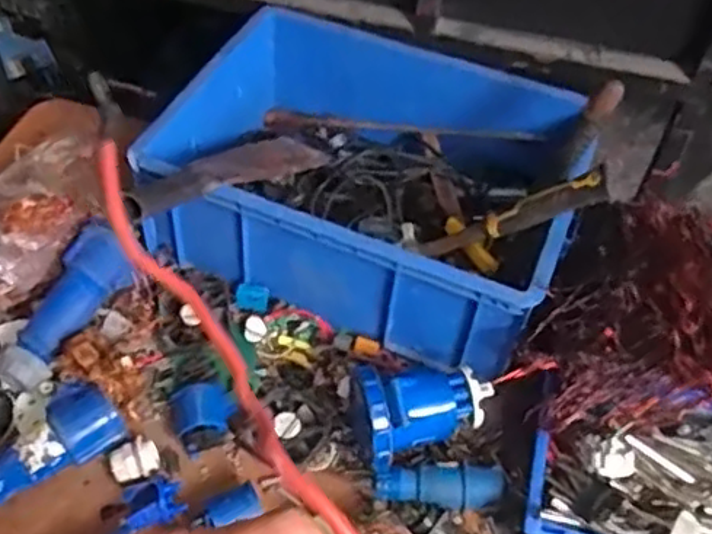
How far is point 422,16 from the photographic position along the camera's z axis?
42.51 inches

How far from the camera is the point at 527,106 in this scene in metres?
1.082

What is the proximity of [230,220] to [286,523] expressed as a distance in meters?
0.678

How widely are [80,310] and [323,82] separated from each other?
484 millimetres

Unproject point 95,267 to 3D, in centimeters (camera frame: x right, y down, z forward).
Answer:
(-29.8, 0.0, 92.2)

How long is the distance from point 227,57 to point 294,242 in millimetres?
290

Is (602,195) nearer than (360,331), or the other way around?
(602,195)

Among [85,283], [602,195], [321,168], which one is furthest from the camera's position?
[321,168]

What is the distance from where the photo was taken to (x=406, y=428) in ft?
2.676

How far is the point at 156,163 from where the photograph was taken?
923 mm

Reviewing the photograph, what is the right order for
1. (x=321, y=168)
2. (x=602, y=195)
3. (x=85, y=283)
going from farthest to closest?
1. (x=321, y=168)
2. (x=85, y=283)
3. (x=602, y=195)

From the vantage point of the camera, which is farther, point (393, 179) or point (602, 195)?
point (393, 179)

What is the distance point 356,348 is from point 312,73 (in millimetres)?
422

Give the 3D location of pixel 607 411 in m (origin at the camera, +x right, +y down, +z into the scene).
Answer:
(0.259, 0.148, 0.842)

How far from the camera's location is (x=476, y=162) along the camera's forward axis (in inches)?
42.89

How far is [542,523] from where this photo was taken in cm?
76.7

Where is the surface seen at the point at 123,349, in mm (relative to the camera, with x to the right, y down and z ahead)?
(-264, 94, 915)

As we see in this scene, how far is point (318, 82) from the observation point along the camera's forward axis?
115.4 centimetres

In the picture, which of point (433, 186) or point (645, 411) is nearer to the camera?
point (645, 411)

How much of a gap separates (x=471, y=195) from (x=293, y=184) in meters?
0.242

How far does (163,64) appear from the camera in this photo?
1.951 m

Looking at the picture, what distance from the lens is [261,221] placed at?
886 mm

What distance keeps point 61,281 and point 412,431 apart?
0.421 meters
